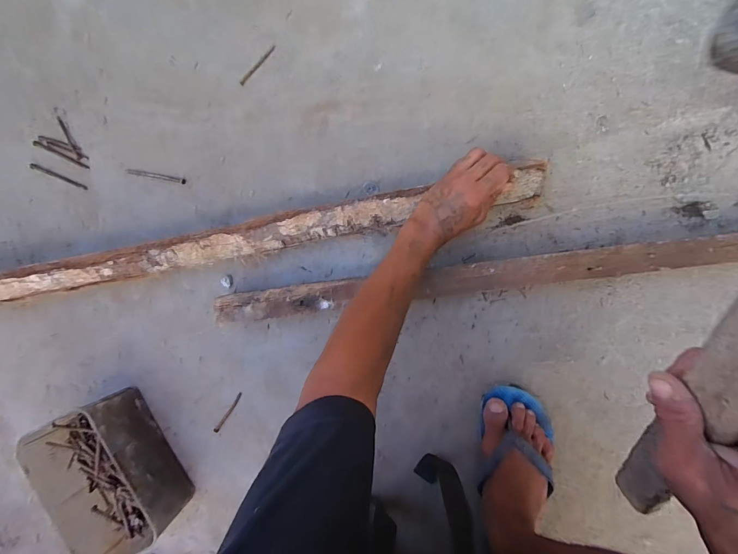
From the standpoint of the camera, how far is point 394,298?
38.2cm

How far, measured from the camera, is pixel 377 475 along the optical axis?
54.3cm

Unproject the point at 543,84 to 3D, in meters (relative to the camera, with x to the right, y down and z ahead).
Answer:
(0.239, -0.264, 0.500)

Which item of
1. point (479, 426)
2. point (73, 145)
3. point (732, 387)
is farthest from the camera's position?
point (73, 145)

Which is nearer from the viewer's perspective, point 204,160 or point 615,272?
point 615,272

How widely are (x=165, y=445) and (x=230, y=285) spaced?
280 millimetres

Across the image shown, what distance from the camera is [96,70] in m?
0.577

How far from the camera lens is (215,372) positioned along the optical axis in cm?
57.0

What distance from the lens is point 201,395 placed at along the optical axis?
1.879 ft

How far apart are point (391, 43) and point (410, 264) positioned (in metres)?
0.329

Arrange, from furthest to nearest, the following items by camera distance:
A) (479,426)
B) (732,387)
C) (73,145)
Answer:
1. (73,145)
2. (479,426)
3. (732,387)

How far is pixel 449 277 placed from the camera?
475mm

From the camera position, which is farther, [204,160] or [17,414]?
[17,414]

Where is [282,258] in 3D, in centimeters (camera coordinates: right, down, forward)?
(-13.0, -2.8, 54.7)

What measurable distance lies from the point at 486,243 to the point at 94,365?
650mm

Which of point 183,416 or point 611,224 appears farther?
point 183,416

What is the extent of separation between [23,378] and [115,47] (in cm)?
56.3

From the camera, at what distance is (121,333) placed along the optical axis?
591 mm

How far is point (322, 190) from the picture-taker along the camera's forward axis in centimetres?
54.1

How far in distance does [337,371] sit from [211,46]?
0.526 metres

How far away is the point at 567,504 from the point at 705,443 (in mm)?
386

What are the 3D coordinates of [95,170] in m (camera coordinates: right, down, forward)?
(-0.433, -0.168, 0.578)

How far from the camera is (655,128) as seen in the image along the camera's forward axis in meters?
0.483
